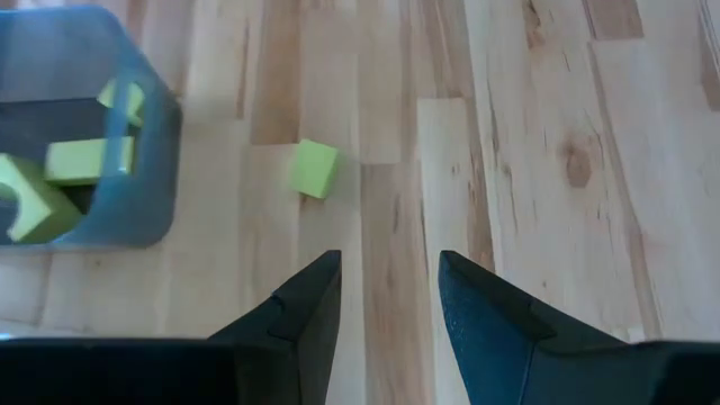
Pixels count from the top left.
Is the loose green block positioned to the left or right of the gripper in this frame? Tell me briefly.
Looks like left.
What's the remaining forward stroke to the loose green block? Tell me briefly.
146 millimeters in the pointing direction.
